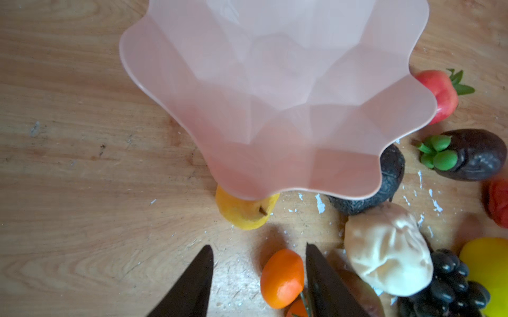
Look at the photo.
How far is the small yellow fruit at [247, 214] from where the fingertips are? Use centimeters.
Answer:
3.1
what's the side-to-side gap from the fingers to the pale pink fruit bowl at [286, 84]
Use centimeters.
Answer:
3.2 to the right
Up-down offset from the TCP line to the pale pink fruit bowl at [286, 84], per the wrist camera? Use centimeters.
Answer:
6.4 up
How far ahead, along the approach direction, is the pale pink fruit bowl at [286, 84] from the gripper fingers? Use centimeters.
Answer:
14.2
